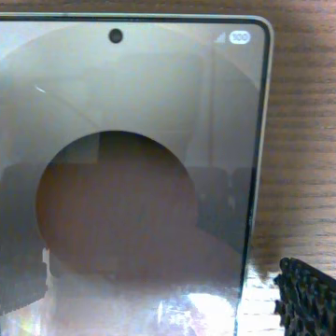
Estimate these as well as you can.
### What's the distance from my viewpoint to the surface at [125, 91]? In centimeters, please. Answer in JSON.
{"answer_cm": 7.7}

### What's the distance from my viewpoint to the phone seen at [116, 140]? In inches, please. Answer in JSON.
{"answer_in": 3.1}

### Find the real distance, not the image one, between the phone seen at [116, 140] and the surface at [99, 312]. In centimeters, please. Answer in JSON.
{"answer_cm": 5.4}

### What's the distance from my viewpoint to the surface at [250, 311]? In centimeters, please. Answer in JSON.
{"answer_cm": 10.8}

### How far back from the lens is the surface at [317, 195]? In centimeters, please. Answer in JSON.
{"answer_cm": 10.0}

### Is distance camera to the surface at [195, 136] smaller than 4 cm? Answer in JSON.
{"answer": false}

